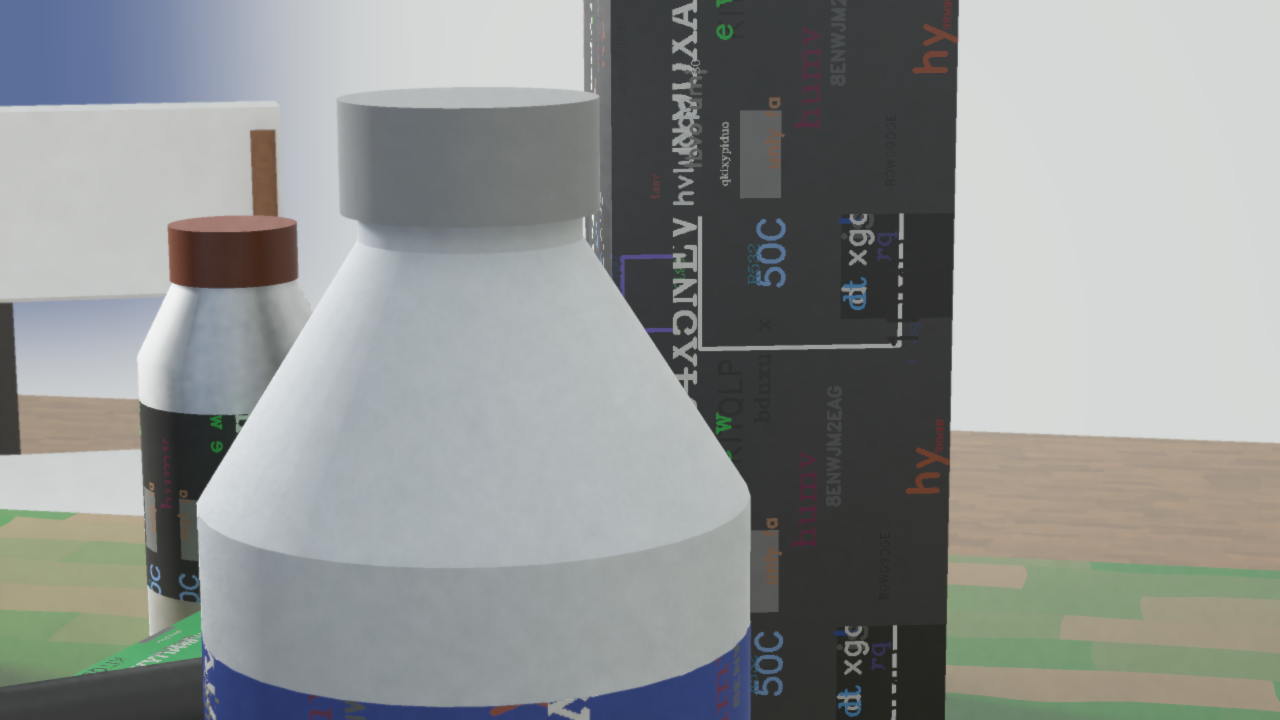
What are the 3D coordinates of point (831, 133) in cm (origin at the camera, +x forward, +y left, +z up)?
(42.9, -3.4, 4.0)

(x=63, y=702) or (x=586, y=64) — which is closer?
(x=63, y=702)

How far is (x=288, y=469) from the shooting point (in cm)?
26.6

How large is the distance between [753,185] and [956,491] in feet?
13.369

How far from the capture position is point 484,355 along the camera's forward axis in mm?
265

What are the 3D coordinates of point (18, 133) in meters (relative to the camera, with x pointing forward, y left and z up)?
(2.655, 0.677, 0.247)

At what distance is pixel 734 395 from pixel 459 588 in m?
0.185

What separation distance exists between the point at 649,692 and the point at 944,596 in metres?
0.189

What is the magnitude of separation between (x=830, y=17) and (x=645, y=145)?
0.129ft

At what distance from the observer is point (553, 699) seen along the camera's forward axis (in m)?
0.260

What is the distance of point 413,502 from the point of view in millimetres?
259

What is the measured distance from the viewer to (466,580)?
0.256 m

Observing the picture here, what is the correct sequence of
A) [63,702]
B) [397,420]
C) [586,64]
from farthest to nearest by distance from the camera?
[586,64]
[63,702]
[397,420]

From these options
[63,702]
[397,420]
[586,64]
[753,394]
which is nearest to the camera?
[397,420]

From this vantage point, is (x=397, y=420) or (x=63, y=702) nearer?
(x=397, y=420)

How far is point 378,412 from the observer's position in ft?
0.865

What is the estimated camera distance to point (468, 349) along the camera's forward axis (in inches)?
10.42

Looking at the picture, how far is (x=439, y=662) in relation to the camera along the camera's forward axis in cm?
25.7

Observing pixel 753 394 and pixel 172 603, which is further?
pixel 172 603

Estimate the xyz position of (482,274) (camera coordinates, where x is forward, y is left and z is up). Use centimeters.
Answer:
(26.8, 1.7, 0.9)

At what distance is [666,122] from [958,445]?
445.1cm

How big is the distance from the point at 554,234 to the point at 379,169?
2.1 centimetres

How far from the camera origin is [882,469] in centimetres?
44.1
